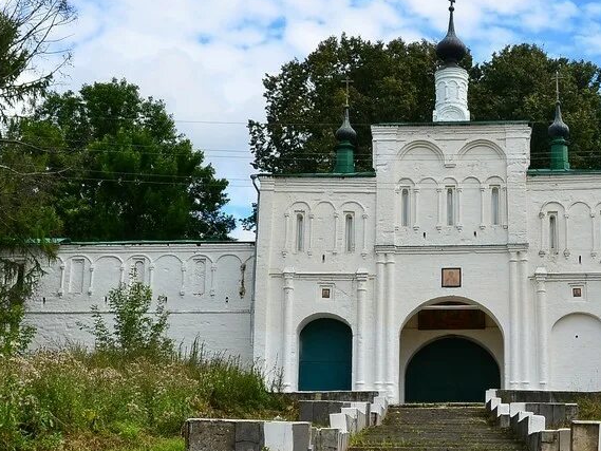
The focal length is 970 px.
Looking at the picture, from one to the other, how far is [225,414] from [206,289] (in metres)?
14.1

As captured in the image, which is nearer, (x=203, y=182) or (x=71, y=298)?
(x=71, y=298)

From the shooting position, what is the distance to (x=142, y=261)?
101 ft

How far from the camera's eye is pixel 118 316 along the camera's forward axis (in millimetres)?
28142

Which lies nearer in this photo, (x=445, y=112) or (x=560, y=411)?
(x=560, y=411)

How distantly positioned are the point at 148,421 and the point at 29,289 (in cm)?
1692

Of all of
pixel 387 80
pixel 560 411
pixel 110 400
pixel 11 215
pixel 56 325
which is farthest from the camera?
pixel 387 80

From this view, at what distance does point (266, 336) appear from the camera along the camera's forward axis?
93.5ft

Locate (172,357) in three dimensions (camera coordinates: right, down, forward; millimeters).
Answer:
(-2612, 2756, 20858)

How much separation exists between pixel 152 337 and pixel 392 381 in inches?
263

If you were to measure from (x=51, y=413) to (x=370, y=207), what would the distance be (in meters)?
18.3

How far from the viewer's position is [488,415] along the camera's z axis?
1869 centimetres

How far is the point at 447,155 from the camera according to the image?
2909cm

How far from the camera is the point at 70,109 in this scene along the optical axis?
40.9m

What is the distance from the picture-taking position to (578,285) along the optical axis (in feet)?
90.8

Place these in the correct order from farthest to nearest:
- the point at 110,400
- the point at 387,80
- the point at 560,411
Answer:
the point at 387,80 → the point at 560,411 → the point at 110,400

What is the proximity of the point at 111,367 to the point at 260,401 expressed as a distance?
8.78ft

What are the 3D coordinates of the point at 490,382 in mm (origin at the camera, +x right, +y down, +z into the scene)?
(5781, 4812, 29150)

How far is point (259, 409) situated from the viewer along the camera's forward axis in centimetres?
1735

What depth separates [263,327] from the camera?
93.6ft

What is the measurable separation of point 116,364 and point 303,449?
7.18 m

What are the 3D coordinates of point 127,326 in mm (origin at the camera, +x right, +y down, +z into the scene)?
(-4600, 2748, 27244)
